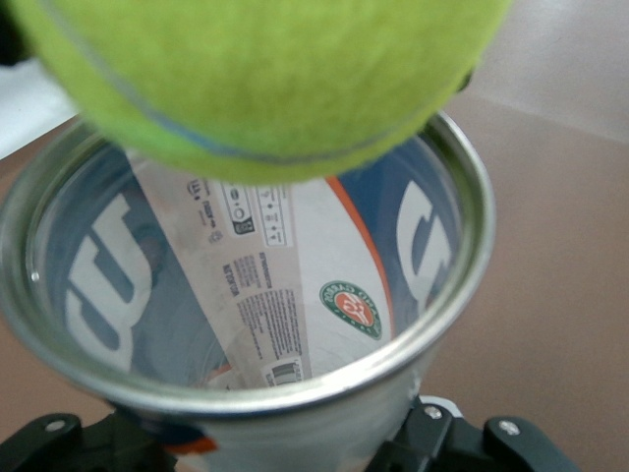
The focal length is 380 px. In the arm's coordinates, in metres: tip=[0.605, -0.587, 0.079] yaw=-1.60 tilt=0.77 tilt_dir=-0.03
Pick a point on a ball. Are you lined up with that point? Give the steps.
Ball: at (266, 80)
Where the gripper would land, going straight down: (293, 384)
Offset right in the image ≈ 0.005 m, ignoring height (the point only appears left of the landing spot because of the viewpoint)
Offset up in the image ≈ 0.003 m
Image right, in the arm's axes = (cos(yaw), sin(yaw)) = (cos(-1.60), sin(-1.60)) = (-0.029, -1.000)
Image up, in the arm's axes = (-sin(yaw), cos(yaw)) = (1.000, -0.029)
Move = offset right × image right + offset up × image up = 0.005 × (-0.029, -1.000) + 0.003 × (1.000, -0.029) = (0.003, -0.005) m
Goal = tip + move = (0.605, -0.587) + (0.003, -0.005) = (0.608, -0.592) m
Distance to move = √(0.003² + (-0.005)²) = 0.006 m
Lined up (within 0.02 m)? 0.006 < 0.02, so yes
